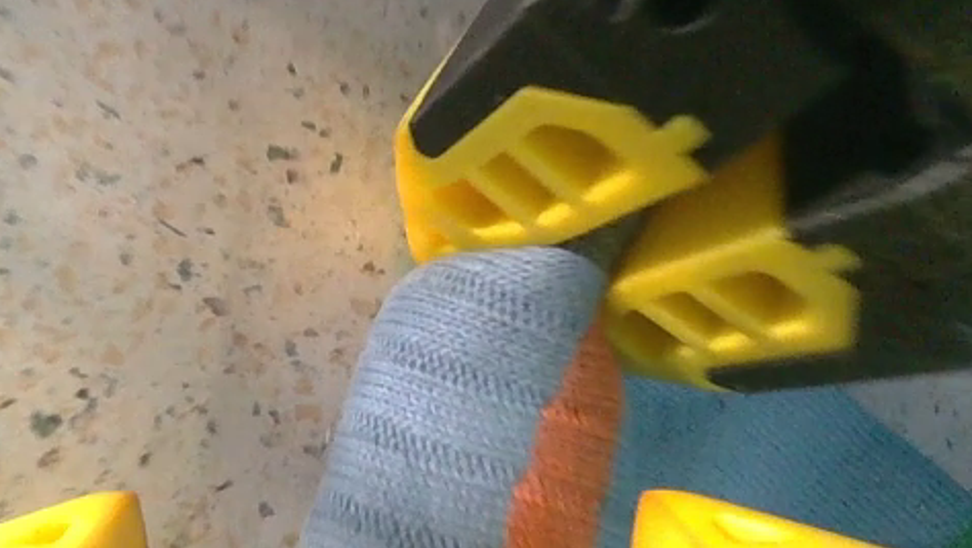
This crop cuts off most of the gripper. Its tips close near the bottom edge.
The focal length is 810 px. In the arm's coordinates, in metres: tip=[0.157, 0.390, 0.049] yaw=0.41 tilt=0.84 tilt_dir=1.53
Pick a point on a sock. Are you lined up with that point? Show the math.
Sock: pixel (495, 452)
Where the gripper would land if lowered vertically: (345, 527)
Offset right in the image ≈ 0.015 m
Offset up in the image ≈ 0.010 m
Image right, in the arm's axes = (cos(yaw), sin(yaw)) = (cos(0.41), sin(0.41)) = (0.917, 0.399)
Image up, in the arm's axes = (-sin(yaw), cos(yaw)) = (-0.399, 0.917)
Move = offset right × image right + offset up × image up = 0.015 × (0.917, 0.399) + 0.010 × (-0.399, 0.917) = (0.010, 0.015) m
Goal = tip + move = (0.157, 0.390) + (0.010, 0.015) = (0.167, 0.405) m
Distance to move = √(0.010² + 0.015²) = 0.018 m
Lined up (within 0.02 m)? 0.018 < 0.02, so yes
